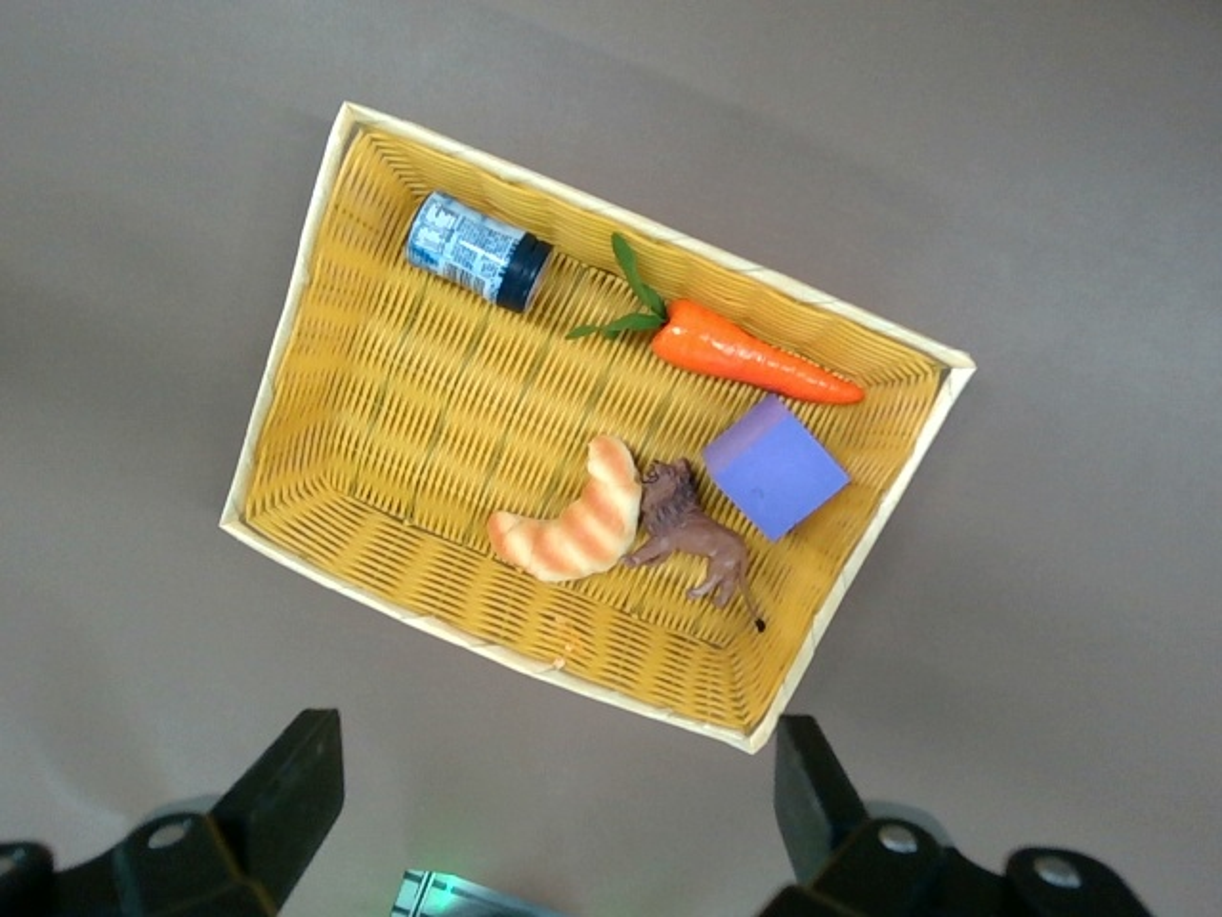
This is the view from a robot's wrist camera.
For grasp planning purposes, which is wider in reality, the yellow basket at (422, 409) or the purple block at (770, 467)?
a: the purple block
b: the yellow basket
b
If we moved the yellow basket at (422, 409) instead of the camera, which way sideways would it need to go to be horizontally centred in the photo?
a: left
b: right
b
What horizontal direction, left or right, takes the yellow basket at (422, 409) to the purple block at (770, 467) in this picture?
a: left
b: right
b
